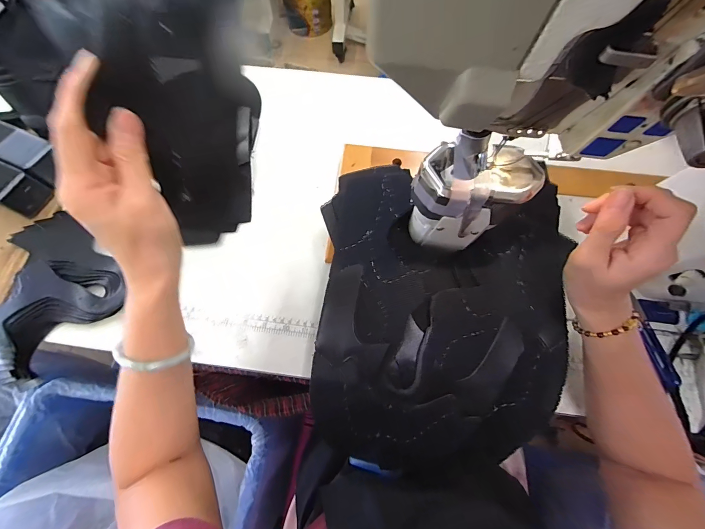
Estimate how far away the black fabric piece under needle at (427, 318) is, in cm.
34.0
